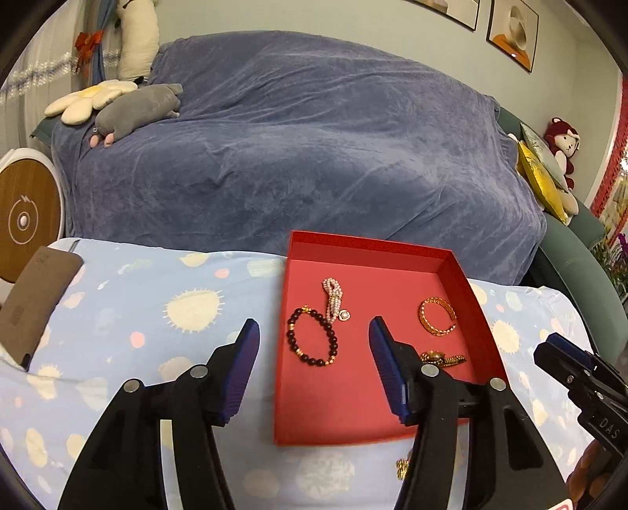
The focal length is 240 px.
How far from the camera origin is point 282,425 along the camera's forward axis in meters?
0.180

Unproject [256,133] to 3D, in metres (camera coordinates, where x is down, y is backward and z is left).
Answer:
(-0.451, -0.735, 0.203)

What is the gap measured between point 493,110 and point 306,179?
55.37 inches

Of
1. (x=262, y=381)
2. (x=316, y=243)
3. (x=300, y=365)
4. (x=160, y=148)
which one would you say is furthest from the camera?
(x=160, y=148)

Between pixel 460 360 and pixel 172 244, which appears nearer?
pixel 460 360

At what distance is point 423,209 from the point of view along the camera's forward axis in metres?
0.716

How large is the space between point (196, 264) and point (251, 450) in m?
0.230

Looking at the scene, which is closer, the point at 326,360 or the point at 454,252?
the point at 326,360

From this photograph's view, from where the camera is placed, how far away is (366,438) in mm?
179

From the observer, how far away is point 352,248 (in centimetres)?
32.0

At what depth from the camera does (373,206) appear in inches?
27.69

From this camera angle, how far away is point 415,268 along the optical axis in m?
0.345

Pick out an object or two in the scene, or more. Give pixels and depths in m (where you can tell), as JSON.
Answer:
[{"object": "brown pouch", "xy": [35, 298]}, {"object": "dark bead bracelet", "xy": [313, 340]}, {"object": "blue throw", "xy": [306, 149], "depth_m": 0.668}, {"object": "gold bangle", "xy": [437, 316]}, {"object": "pendant", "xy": [334, 300], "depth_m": 0.279}, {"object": "gold watch", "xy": [442, 358], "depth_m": 0.236}]

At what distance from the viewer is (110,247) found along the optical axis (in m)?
0.283

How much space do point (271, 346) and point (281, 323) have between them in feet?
0.140

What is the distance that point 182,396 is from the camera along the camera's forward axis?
0.060m

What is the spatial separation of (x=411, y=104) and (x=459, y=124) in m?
0.296

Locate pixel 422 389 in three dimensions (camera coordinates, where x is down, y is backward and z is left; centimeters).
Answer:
(4.3, -7.0, -3.7)
